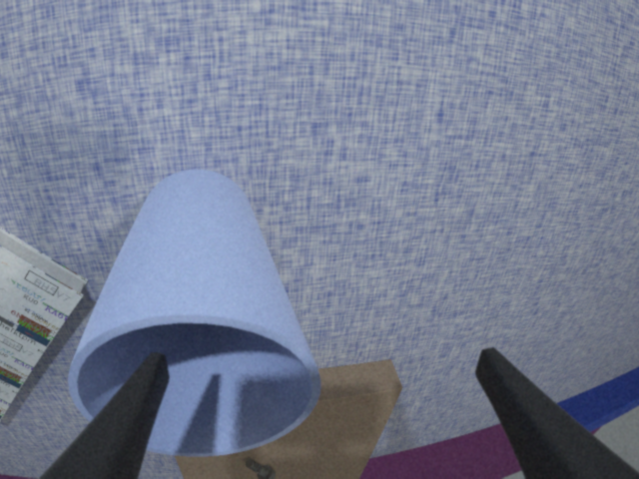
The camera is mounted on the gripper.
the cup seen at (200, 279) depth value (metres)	0.113
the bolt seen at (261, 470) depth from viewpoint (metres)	0.314
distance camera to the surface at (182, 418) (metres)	0.151
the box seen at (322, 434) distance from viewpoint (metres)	0.313
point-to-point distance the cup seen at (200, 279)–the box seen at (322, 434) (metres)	0.252
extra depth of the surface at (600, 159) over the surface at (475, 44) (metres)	0.064
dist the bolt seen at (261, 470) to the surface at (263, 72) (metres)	0.309
